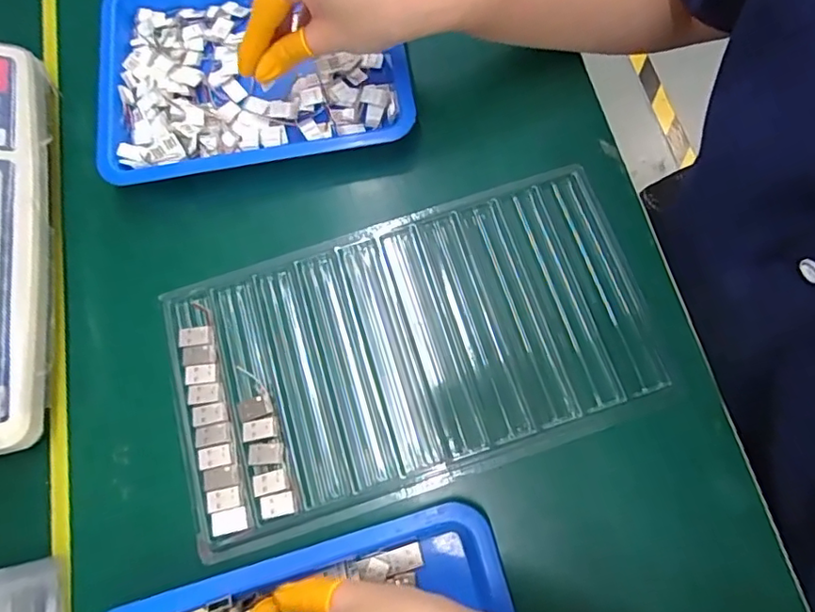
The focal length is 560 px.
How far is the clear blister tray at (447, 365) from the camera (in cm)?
35.1
